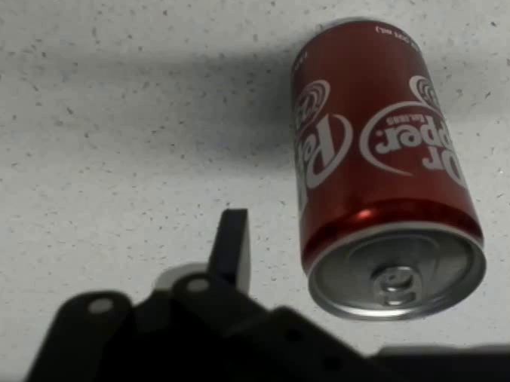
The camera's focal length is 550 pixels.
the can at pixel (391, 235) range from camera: 6.1 in
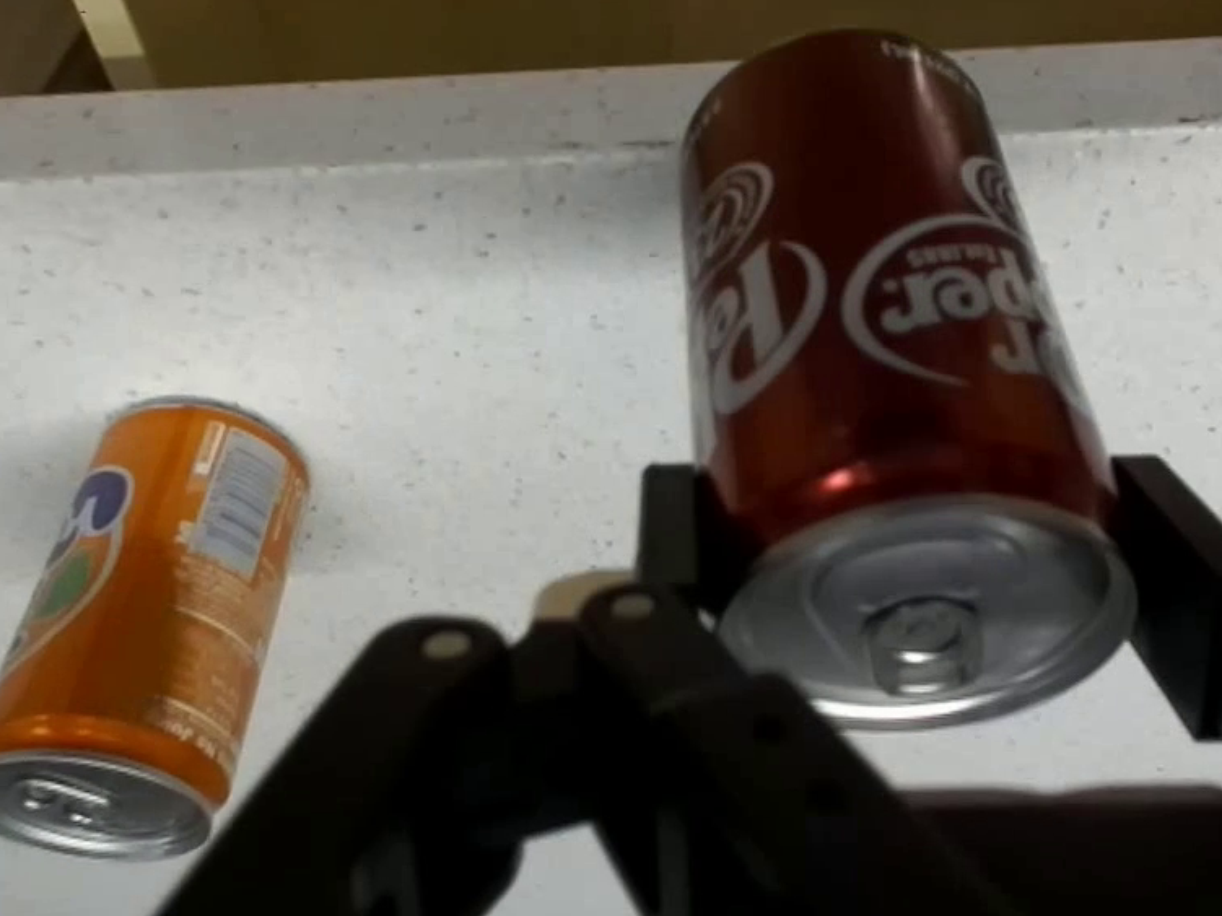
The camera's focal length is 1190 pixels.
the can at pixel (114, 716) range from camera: 10.1 in
